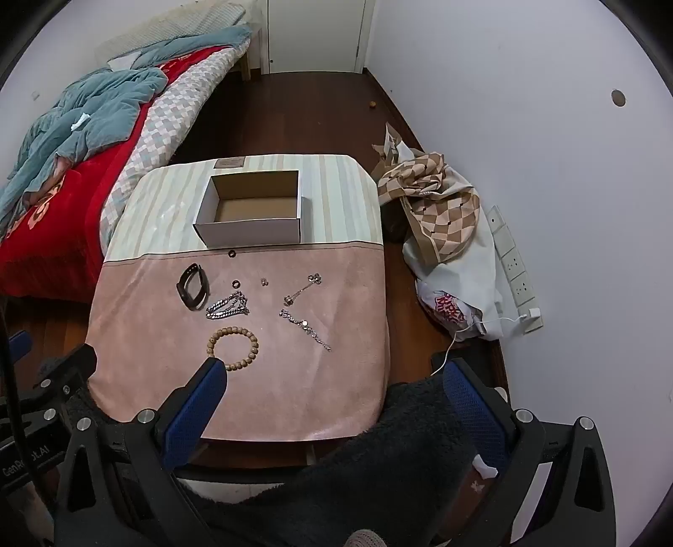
Report the depth value at point x=504, y=361. In mm, please. Tell me briefly.
Answer:
Along the camera's viewing axis, point x=504, y=361 is 759 millimeters out.
Give me the depth of point x=461, y=219. In mm, please. Tell me briefly.
Answer:
The image puts point x=461, y=219 at a depth of 776 millimeters.
For this photo, is point x=281, y=122 or point x=154, y=248 closer to the camera? Answer in a sentence.
Answer:
Between point x=281, y=122 and point x=154, y=248, the lens is nearest to point x=154, y=248.
